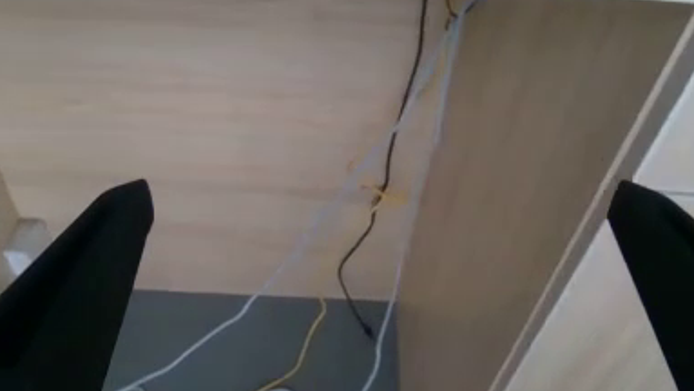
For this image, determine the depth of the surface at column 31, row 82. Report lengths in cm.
85.9 centimetres
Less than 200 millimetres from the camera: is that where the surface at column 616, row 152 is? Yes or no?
no
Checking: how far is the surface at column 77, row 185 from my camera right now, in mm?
1000 millimetres
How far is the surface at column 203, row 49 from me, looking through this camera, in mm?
830 millimetres
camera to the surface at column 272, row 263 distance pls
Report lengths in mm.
1145 millimetres
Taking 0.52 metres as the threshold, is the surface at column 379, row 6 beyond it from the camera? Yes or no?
yes
